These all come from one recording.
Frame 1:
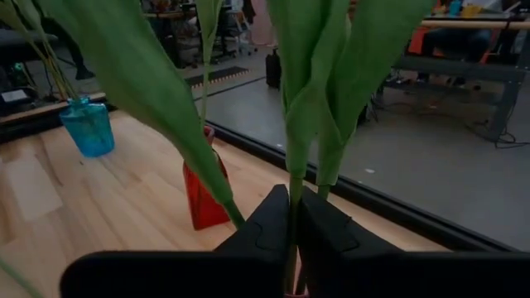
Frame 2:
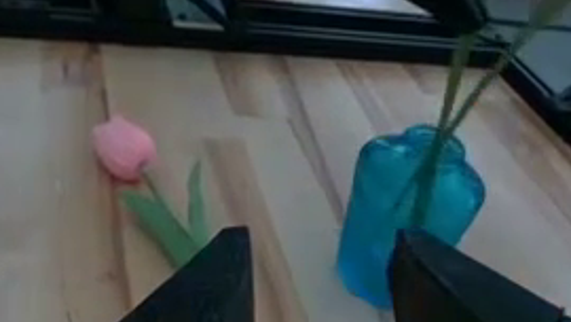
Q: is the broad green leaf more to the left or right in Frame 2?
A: left
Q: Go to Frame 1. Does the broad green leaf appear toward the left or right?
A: left
